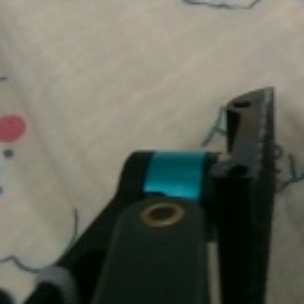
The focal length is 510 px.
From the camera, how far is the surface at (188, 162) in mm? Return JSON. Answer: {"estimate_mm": 82}
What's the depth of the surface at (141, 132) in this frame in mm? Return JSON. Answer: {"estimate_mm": 110}
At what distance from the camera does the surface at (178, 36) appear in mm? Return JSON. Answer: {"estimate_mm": 115}
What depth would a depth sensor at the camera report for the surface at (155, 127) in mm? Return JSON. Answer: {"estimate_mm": 109}
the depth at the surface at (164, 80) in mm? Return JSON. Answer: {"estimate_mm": 112}
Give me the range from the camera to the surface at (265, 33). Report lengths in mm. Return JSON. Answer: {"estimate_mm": 105}
